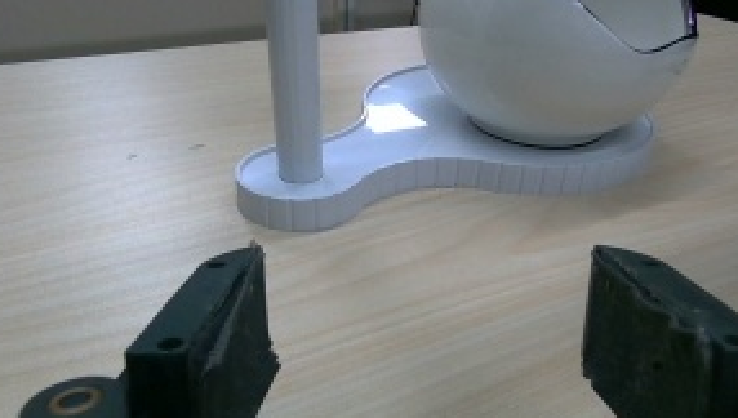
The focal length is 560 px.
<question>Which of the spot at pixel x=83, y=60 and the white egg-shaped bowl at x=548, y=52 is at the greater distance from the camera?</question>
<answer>spot at pixel x=83, y=60</answer>
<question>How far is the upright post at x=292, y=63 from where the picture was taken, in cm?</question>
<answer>21.8</answer>
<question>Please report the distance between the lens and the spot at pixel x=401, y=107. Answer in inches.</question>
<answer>12.9</answer>
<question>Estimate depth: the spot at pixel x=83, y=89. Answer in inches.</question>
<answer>14.9</answer>
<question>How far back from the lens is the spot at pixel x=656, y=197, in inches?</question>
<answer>10.5</answer>
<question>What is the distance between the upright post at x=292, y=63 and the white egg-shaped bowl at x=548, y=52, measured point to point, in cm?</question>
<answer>10.4</answer>
